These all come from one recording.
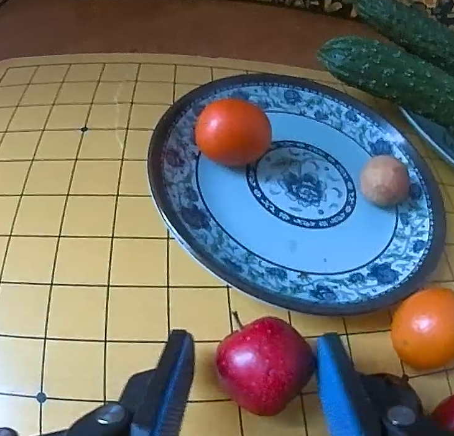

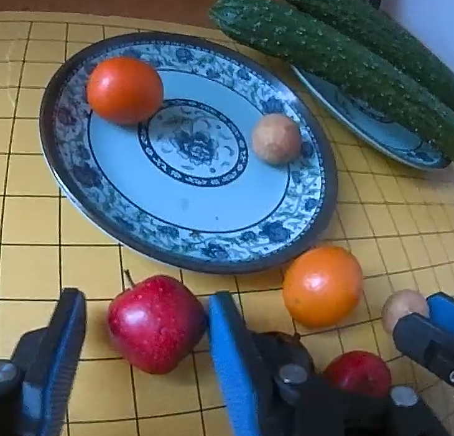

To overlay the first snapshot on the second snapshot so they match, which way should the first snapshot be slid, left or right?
Left.
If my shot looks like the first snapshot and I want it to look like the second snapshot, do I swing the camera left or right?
Right.
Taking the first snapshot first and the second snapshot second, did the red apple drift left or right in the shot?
Left.
